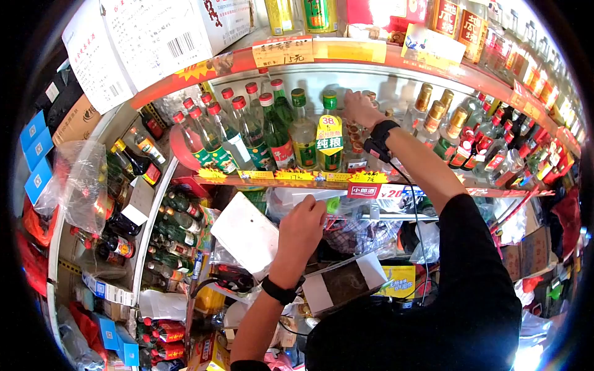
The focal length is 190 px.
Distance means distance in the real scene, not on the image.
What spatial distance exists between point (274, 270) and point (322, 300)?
1.421ft

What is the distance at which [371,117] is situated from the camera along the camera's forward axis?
367 mm

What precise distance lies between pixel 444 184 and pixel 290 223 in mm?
285

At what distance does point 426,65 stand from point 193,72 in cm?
39.2

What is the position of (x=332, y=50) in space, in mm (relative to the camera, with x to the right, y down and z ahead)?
(38, -200, 214)

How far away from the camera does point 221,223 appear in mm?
783

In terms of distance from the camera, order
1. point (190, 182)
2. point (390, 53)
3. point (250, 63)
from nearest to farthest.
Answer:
1. point (390, 53)
2. point (250, 63)
3. point (190, 182)

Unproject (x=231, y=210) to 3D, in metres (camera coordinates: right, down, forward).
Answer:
(-0.315, 0.084, 0.770)

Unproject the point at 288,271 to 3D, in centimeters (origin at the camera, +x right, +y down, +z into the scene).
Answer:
(-2.9, 14.0, 31.2)

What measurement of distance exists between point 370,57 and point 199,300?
52.02 inches

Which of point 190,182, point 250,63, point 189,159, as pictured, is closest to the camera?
point 250,63

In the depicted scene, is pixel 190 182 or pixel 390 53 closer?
pixel 390 53

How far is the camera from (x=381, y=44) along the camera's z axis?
7.70 inches

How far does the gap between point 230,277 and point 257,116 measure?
74.7 centimetres

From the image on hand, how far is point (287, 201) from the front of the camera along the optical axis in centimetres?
71.2

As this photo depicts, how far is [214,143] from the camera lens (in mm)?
488

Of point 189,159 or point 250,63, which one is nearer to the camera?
point 250,63

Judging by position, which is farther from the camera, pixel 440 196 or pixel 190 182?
pixel 190 182

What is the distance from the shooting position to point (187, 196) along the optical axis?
40.78 inches

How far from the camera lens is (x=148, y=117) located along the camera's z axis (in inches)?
29.44

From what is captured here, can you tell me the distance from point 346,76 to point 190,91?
734 mm

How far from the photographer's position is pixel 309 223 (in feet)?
1.076

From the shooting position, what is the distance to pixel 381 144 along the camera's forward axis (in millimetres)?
384
